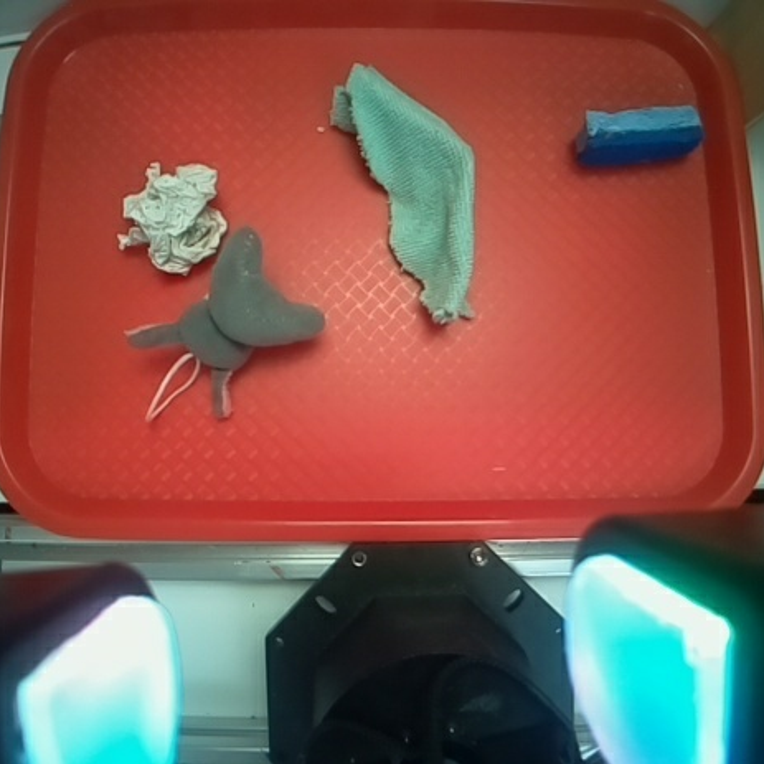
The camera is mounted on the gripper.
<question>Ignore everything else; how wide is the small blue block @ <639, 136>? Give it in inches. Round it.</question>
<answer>Roughly 1 in.</answer>
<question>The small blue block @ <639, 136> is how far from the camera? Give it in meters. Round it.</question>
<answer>Maybe 0.27 m.</answer>
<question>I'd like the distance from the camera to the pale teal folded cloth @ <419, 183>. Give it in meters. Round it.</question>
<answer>0.27 m.</answer>
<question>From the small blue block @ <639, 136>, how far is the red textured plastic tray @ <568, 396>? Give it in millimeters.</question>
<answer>Around 140 mm.</answer>
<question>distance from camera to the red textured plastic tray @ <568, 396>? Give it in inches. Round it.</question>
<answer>I'd estimate 11 in.</answer>
